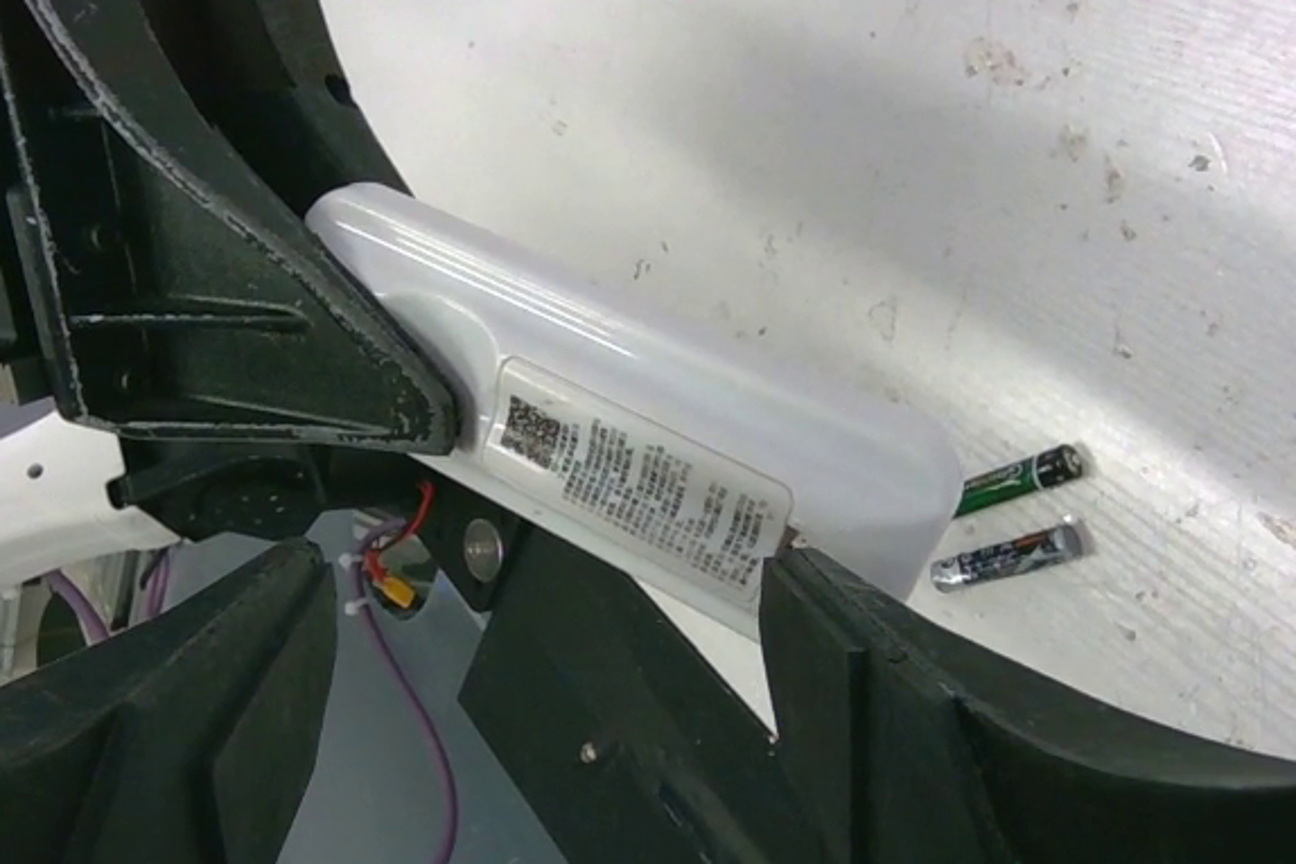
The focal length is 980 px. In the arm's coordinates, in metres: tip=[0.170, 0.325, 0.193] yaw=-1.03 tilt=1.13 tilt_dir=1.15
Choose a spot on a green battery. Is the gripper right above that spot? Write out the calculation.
Green battery: at (1048, 470)
Where the gripper would land: (673, 539)
Gap right in the image ≈ -0.005 m, after correcting for the viewing angle (in raw pixels, the point is right of the landing spot)
Gap up in the image ≈ 0.004 m
Image right, in the arm's axes = (cos(yaw), sin(yaw)) = (cos(-1.03), sin(-1.03)) = (0.515, -0.857)
Image up, in the arm's axes = (-sin(yaw), cos(yaw)) = (0.857, 0.515)
Move = gap right × image right + gap up × image up = -0.005 × (0.515, -0.857) + 0.004 × (0.857, 0.515) = (0.001, 0.006) m
New position = tip + move = (0.170, 0.325) + (0.001, 0.006) = (0.171, 0.331) m
Length of the move = √(0.001² + 0.006²) = 0.006 m
Lined up (within 0.02 m)? 0.006 < 0.02, so yes
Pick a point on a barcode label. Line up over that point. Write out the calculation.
Barcode label: at (635, 481)
Where the gripper would land: (673, 539)
Gap right in the image ≈ -0.005 m
Gap up in the image ≈ 0.010 m
Image right, in the arm's axes = (cos(yaw), sin(yaw)) = (cos(-1.03), sin(-1.03)) = (0.515, -0.857)
Image up, in the arm's axes = (-sin(yaw), cos(yaw)) = (0.857, 0.515)
Move = gap right × image right + gap up × image up = -0.005 × (0.515, -0.857) + 0.010 × (0.857, 0.515) = (0.006, 0.009) m
New position = tip + move = (0.170, 0.325) + (0.006, 0.009) = (0.176, 0.334) m
Length of the move = √(0.006² + 0.009²) = 0.011 m
Lined up to begin with (within 0.02 m)? 0.011 < 0.02, so yes
